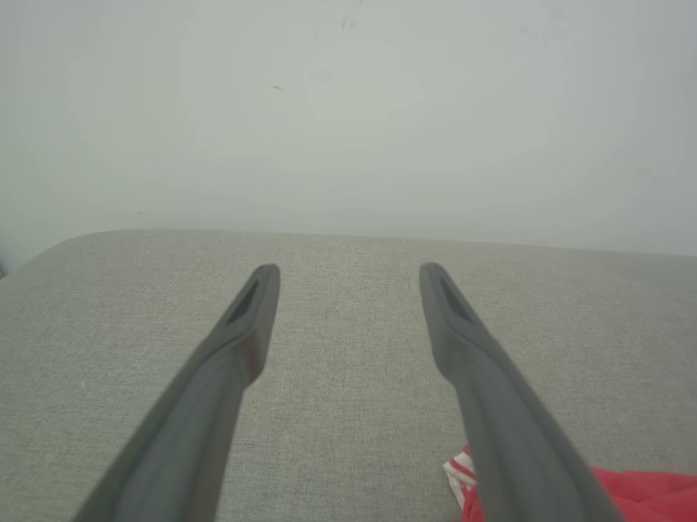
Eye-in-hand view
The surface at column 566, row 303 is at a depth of 35 centimeters.
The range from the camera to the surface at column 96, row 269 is 40 centimeters.
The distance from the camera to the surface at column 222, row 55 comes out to 53 centimeters.
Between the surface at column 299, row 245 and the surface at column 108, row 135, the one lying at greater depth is the surface at column 108, row 135.
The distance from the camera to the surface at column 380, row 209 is 66 centimeters.
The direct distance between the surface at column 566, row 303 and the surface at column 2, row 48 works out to 89 centimeters.
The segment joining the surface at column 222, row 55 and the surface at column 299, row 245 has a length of 33 centimeters.
